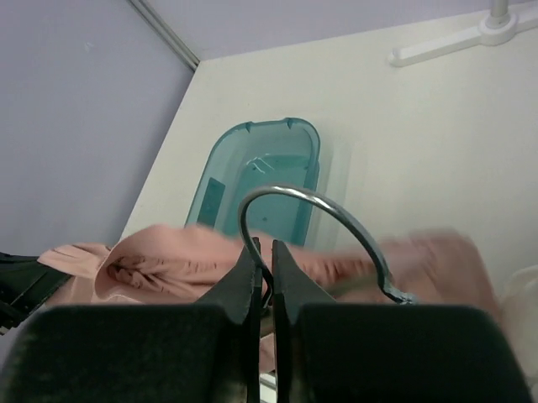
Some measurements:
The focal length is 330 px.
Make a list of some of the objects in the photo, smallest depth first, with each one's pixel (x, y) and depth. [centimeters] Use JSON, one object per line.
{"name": "white stand", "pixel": [500, 25], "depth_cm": 57.1}
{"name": "teal plastic container", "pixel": [250, 155], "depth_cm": 73.8}

